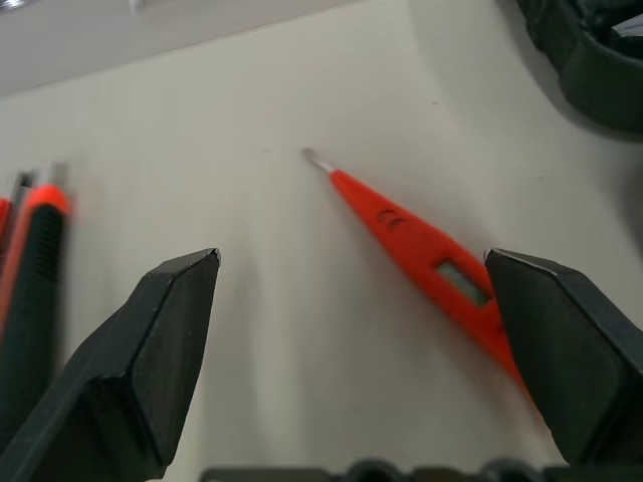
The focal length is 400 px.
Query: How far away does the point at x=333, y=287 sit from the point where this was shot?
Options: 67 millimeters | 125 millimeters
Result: 125 millimeters
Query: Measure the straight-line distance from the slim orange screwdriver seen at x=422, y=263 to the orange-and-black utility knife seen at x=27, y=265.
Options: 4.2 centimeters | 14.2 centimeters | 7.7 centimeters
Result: 14.2 centimeters
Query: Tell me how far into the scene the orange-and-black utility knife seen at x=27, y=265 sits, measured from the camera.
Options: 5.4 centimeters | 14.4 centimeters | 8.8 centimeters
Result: 14.4 centimeters
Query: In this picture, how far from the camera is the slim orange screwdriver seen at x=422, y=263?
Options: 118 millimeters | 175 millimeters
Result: 118 millimeters
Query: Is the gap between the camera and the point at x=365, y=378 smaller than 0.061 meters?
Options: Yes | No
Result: No
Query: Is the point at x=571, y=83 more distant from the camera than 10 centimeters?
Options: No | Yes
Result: Yes
